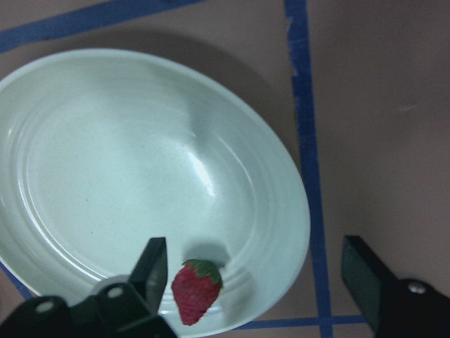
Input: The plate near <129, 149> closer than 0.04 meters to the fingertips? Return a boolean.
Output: false
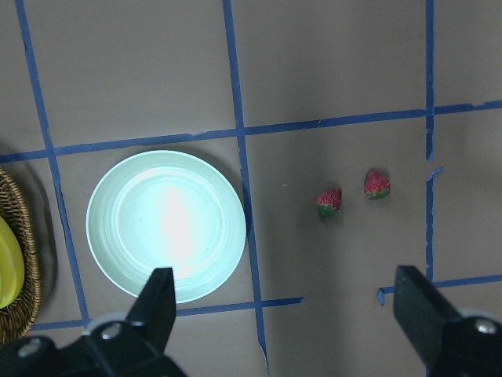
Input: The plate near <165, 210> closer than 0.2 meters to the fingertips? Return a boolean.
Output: false
